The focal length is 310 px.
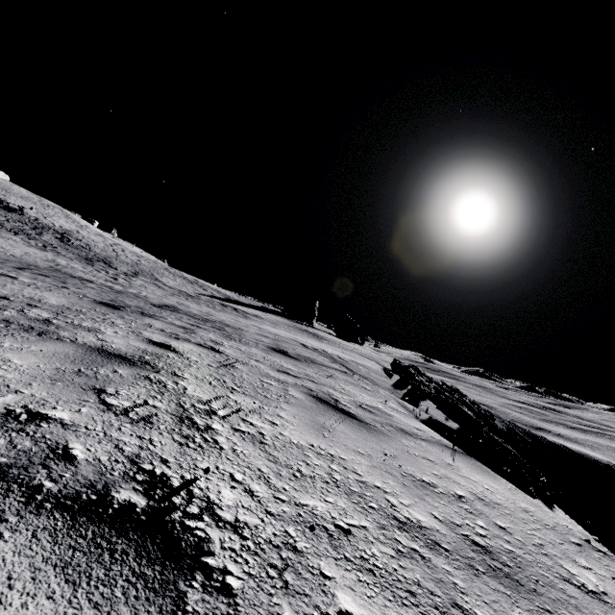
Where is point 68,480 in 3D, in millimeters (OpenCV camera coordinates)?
(-847, 615, 1091)

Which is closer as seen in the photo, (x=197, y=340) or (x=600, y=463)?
(x=197, y=340)

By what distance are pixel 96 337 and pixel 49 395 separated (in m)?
1.91

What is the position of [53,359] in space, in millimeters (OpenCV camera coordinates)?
(-1878, 387, 2271)

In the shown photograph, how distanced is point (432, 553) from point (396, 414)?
3.34m

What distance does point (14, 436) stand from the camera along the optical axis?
1241 mm

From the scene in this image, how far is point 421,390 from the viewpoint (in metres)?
13.6

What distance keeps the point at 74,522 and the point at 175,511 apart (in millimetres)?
321

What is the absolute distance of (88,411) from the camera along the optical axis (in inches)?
64.2

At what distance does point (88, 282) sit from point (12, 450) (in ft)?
48.4

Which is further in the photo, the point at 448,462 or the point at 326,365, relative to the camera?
the point at 326,365

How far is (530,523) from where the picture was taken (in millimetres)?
2436

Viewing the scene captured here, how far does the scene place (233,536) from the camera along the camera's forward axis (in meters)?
1.14

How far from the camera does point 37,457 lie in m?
1.16

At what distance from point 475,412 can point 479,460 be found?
26.6 m

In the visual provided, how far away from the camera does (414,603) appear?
117 cm

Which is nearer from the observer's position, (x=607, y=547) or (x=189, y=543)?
(x=189, y=543)

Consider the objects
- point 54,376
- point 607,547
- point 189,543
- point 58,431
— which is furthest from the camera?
point 607,547

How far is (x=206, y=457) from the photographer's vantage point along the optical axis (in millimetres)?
1617

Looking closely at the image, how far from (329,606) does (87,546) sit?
0.77 metres

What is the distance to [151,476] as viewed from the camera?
51.0 inches

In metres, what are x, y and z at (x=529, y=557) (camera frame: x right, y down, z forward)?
(1.38, 1.55, 1.91)

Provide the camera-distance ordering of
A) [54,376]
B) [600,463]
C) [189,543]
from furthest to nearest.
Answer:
[600,463] > [54,376] > [189,543]
